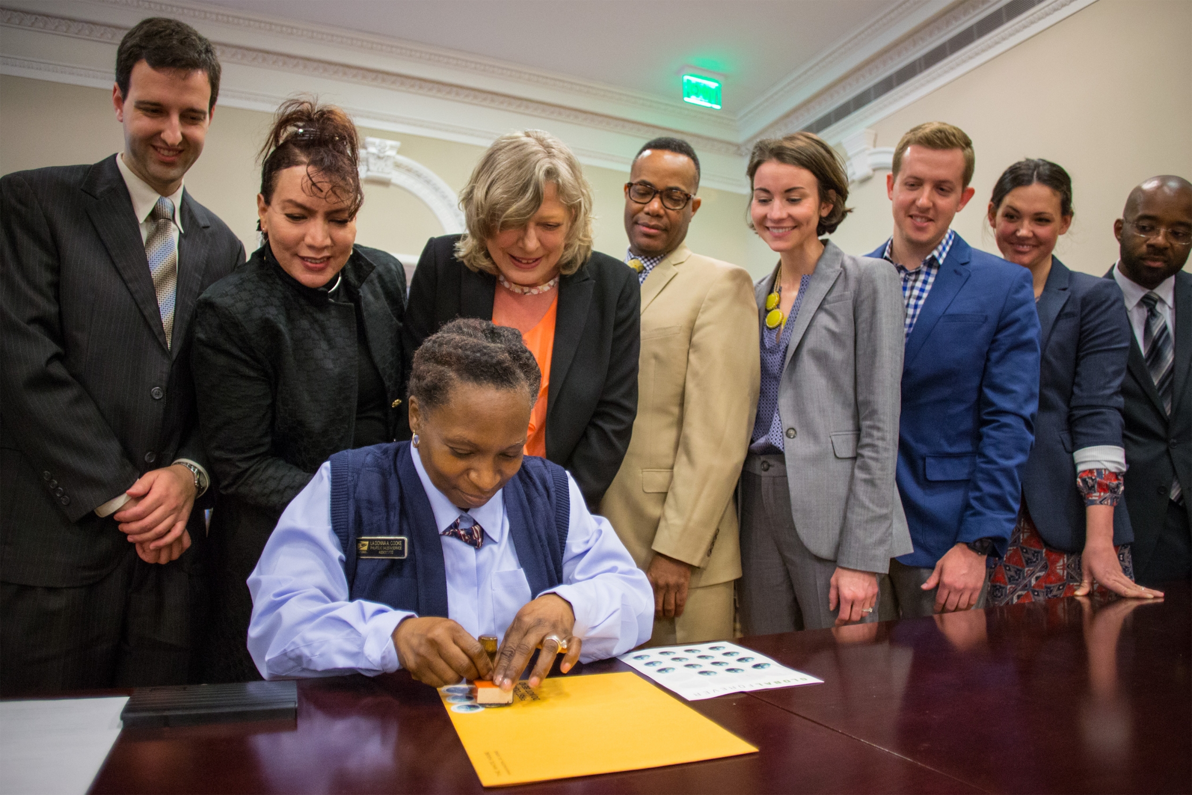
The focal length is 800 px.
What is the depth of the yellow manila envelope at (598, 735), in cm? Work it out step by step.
Edge pixels: (477, 775), (750, 743)
Actual size ~ 33.2 cm
Size in pixels = sqrt((750 - 477)**2 + (775 - 743)**2) = 275 px
Depth = focal length * actual size / size in pixels = 800 * 33.2 / 275 = 96.6 cm
